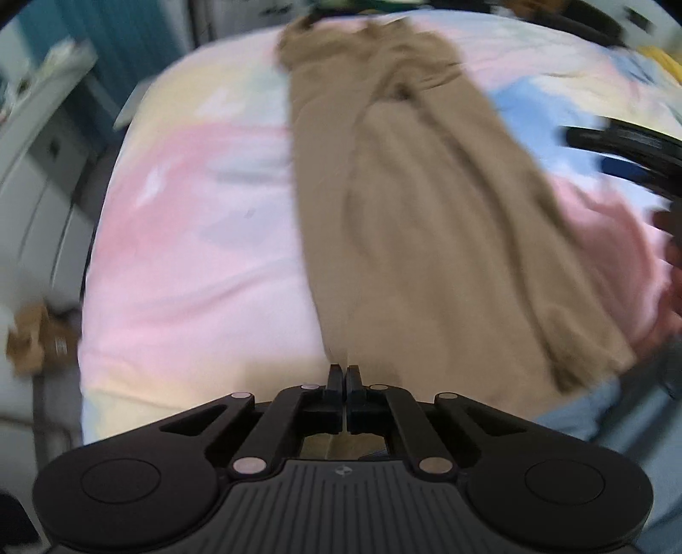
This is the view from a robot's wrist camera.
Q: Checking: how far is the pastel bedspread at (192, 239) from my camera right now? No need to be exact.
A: 29 centimetres
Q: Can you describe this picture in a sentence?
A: A black gripper points toward a tan garment laid out on a bed with a pastel tie-dye style cover, and part of another black device shows at the right edge.
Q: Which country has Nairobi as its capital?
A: Kenya
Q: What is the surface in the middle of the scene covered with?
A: It is covered with a soft fabric in blended pink, yellow and blue.
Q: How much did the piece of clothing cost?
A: The photo doesn't show its price, so I can't tell.
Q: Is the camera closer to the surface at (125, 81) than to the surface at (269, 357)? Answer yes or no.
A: no
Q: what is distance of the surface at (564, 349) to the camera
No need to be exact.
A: 22 centimetres
